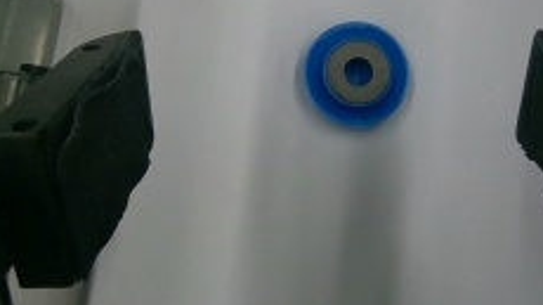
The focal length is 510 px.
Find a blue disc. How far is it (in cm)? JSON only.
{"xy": [355, 60], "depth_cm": 14.4}
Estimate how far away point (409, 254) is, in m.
0.142
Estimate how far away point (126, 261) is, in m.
0.139
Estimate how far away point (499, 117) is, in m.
0.149
